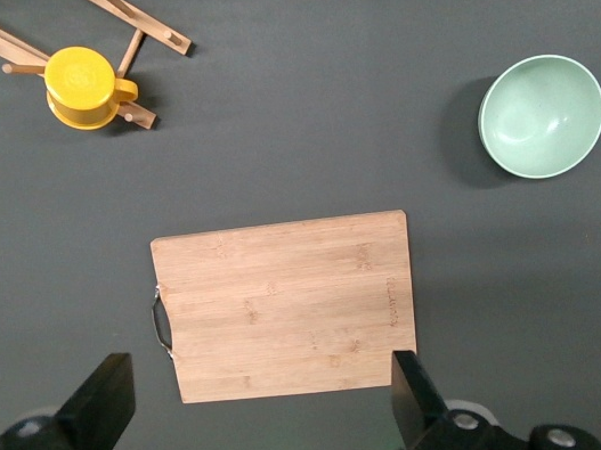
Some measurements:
The estimated depth of the point at 244,158 from the camera is 55.9 cm.
distance from the point at 22,286 to the point at 244,158 is roughly 35.9 cm
From where the picture was taken, the point at 22,286 is about 60.2 cm away.
